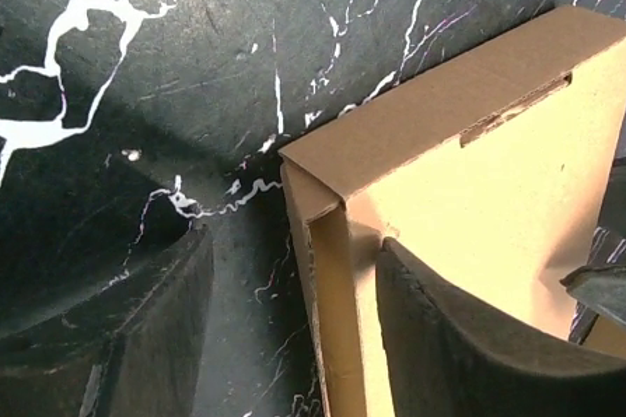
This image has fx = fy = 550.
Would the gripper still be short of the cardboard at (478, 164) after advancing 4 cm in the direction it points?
nope
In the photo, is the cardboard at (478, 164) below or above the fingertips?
above
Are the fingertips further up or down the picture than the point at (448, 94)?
down
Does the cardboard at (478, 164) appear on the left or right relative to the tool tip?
right
